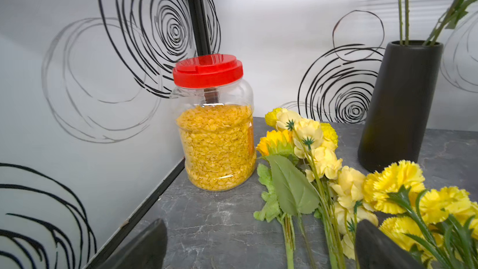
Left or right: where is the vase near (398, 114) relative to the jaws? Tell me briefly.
Easy: right.
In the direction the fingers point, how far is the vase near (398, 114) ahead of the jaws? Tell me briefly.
About 212 mm.
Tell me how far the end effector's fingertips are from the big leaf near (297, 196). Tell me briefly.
I estimate 194 mm.
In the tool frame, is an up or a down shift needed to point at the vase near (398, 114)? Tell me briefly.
It's down.
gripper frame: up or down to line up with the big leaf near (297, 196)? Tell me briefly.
You'd move down.
